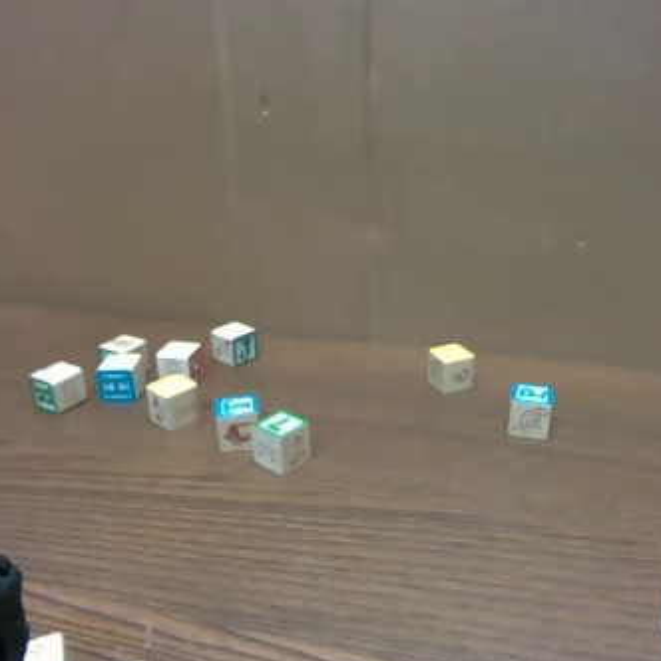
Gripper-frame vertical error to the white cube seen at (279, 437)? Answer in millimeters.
You'd move 159mm down.
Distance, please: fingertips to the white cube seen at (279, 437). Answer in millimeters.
Looks like 345mm.
